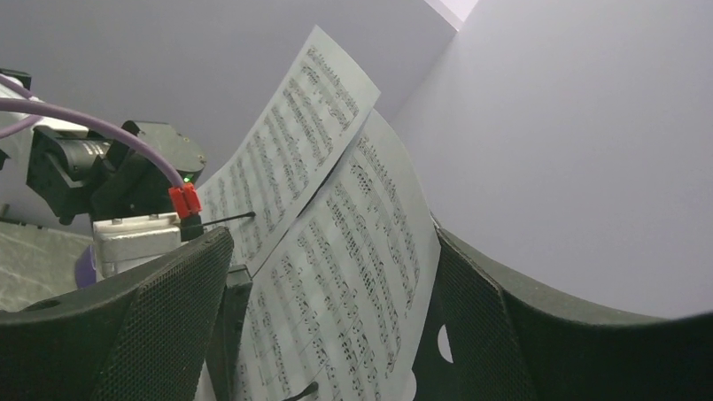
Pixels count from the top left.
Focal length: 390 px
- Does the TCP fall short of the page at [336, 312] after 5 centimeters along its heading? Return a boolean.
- false
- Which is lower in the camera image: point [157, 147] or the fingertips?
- the fingertips
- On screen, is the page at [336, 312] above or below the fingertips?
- below
